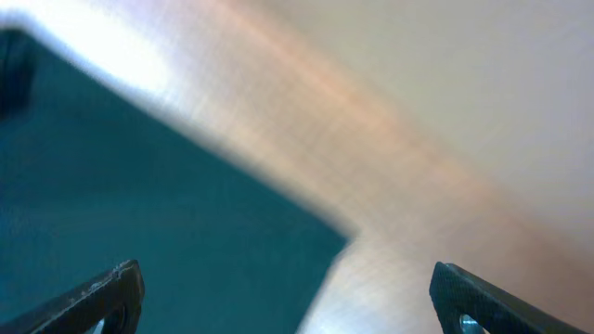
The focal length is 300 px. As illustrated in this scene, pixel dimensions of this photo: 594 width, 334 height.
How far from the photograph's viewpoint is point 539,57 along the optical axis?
0.244 meters

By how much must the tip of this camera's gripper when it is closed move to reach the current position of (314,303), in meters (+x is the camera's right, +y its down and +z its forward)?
(0.018, 0.086, 0.169)

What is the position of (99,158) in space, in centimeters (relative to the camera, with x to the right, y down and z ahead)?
(-16.2, -0.6, 24.9)

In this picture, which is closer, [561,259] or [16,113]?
[16,113]

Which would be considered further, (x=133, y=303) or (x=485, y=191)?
(x=485, y=191)

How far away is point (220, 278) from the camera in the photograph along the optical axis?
24.9 cm

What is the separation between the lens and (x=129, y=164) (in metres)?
0.253

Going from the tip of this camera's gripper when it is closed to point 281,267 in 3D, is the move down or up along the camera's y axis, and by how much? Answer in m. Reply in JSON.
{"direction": "down", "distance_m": 0.054}

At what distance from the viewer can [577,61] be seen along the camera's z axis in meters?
0.237

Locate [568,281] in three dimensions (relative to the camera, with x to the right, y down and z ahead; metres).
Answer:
(0.312, 0.132, 0.339)

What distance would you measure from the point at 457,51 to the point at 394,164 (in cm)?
12.0

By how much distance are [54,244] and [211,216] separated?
0.383ft

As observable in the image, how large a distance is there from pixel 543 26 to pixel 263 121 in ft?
0.794

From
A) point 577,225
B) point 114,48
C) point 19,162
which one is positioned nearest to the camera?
point 19,162

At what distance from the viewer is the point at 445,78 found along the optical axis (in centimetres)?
28.0

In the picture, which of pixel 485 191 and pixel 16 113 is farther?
pixel 485 191

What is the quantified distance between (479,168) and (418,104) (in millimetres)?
97

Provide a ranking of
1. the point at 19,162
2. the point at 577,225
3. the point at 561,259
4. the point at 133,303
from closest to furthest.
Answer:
1. the point at 133,303
2. the point at 19,162
3. the point at 577,225
4. the point at 561,259

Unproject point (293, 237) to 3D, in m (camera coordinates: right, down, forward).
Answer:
(0.000, 0.064, 0.273)

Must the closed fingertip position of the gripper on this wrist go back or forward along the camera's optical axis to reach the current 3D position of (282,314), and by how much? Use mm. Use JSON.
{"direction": "forward", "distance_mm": 160}

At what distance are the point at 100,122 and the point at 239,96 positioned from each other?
12.3 centimetres

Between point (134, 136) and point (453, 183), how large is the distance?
0.326 metres

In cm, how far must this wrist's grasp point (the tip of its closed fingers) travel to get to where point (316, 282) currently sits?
18.8

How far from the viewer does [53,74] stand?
0.834 ft

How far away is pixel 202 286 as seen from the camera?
24.5cm

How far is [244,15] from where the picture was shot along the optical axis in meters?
0.314

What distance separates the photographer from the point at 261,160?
0.283 meters
